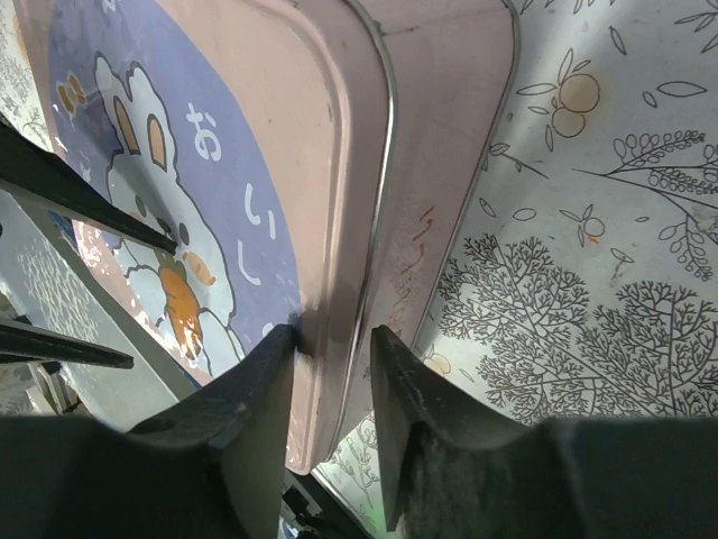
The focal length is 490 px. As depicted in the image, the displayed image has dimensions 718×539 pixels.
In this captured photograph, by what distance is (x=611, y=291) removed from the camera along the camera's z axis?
0.144m

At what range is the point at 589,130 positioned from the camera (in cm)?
12.9

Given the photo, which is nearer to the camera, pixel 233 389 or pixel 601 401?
pixel 233 389

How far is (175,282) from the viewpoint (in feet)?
0.669

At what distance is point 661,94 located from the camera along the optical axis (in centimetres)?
11.6

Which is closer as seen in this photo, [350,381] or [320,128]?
[320,128]

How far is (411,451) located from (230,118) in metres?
0.094

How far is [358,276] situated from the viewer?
12.7cm

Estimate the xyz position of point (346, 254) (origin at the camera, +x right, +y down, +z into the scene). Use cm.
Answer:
(-0.3, -0.4, 11.9)

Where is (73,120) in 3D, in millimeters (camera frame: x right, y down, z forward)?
(-122, -63, 200)

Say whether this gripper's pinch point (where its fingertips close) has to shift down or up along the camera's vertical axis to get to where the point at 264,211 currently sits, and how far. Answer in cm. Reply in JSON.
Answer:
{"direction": "up", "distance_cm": 3.6}

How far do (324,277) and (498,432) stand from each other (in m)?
0.064

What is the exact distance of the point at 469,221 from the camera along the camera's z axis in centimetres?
16.4

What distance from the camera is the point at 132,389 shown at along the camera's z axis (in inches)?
21.39

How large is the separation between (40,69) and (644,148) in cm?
22.6

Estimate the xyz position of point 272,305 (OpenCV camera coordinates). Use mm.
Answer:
(-28, 12, 152)

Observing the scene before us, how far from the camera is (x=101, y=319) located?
0.499 metres

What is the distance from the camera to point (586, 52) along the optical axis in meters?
0.122

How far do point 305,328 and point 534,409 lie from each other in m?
0.096

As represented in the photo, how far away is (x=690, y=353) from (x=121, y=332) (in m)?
0.469

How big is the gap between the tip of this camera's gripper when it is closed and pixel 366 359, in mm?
22

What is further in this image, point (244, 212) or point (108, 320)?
point (108, 320)

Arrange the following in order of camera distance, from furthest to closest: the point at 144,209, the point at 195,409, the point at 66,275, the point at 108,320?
the point at 66,275 → the point at 108,320 → the point at 144,209 → the point at 195,409

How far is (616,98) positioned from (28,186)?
0.175 metres

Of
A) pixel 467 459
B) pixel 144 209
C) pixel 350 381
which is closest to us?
pixel 467 459

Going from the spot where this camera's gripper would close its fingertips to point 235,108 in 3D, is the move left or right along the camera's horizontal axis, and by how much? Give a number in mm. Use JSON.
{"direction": "left", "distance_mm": 23}

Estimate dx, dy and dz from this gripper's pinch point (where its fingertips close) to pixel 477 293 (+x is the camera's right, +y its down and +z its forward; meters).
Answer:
(0.050, -0.011, 0.026)
